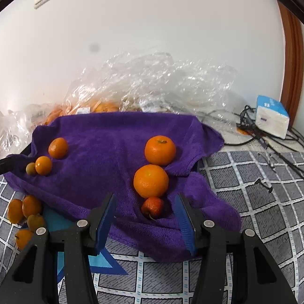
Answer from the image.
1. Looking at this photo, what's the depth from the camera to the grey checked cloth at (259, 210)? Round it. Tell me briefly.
Maybe 12 centimetres.
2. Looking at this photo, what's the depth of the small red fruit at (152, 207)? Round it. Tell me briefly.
Maybe 13 centimetres.
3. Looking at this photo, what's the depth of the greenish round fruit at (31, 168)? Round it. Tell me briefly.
Maybe 20 centimetres.
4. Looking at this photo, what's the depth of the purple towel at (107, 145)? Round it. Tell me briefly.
Maybe 25 centimetres.
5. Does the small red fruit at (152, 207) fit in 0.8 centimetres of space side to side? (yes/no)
no
